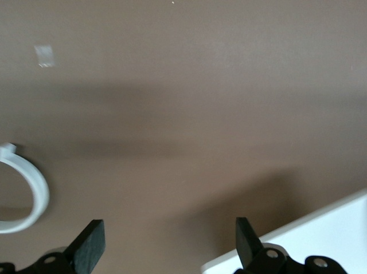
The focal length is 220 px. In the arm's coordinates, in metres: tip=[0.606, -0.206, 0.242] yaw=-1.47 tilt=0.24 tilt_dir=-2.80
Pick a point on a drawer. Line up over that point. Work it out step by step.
Drawer: at (321, 234)
Spot straight below the gripper: (170, 130)
Offset right in the picture ≈ 0.209 m
Offset up in the picture ≈ -0.122 m
Picture right, in the arm's axes = (cos(yaw), sin(yaw)) = (cos(-1.47), sin(-1.47)) = (0.101, -0.995)
Picture up, in the arm's axes = (-sin(yaw), cos(yaw)) = (0.995, 0.101)
Move = offset right × picture right + offset up × picture up = 0.209 × (0.101, -0.995) + (-0.122) × (0.995, 0.101) = (-0.100, -0.220) m
Goal = tip + move = (0.606, -0.206) + (-0.100, -0.220) = (0.506, -0.426) m
Length of the move = √((-0.100)² + (-0.220)²) = 0.242 m
Lined up already (within 0.02 m)? 0.242 ≥ 0.02, so no
